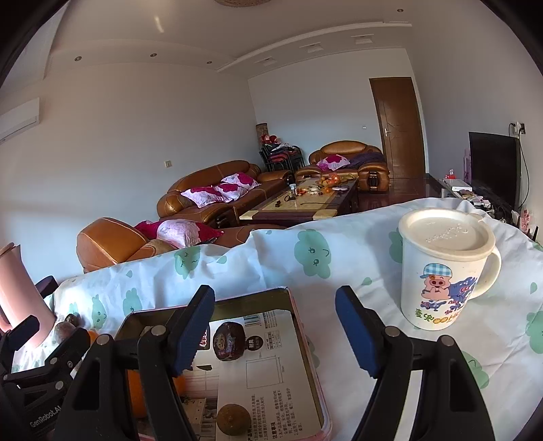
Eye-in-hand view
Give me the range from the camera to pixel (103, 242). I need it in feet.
3.1 feet
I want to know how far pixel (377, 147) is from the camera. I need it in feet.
11.5 feet
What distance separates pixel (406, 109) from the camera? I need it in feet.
9.6 feet
